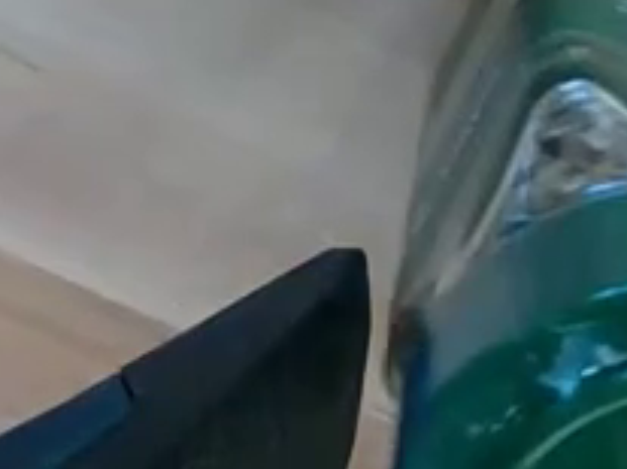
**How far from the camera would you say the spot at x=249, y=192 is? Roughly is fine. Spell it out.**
one hundred ninety-two millimetres

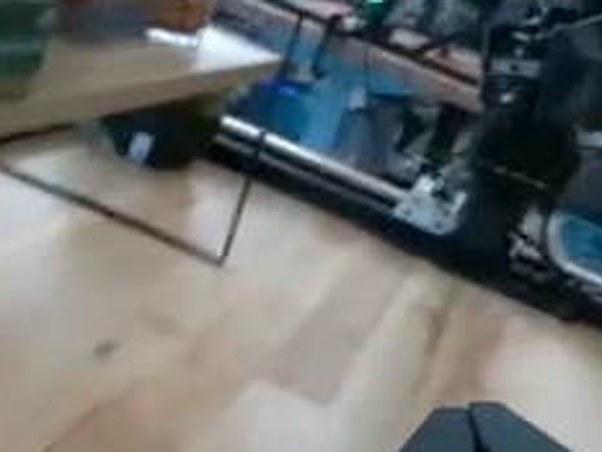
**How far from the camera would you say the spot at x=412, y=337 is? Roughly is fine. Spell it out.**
five hundred seventy-eight millimetres

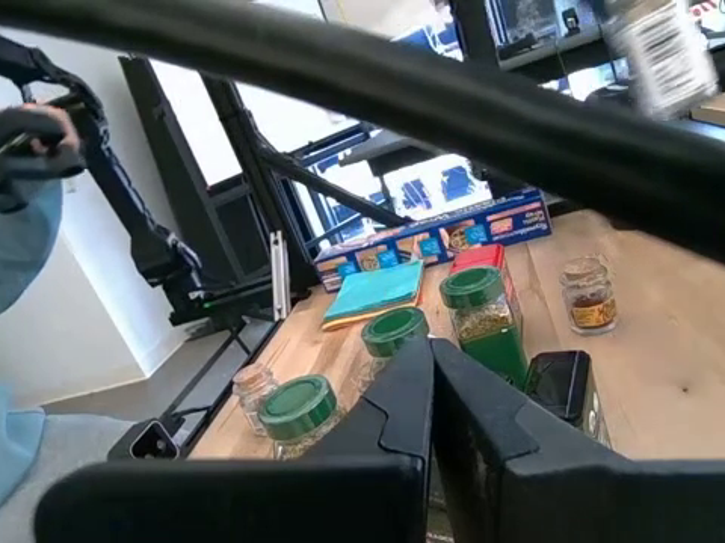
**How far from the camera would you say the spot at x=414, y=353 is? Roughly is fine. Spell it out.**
ninety-five millimetres

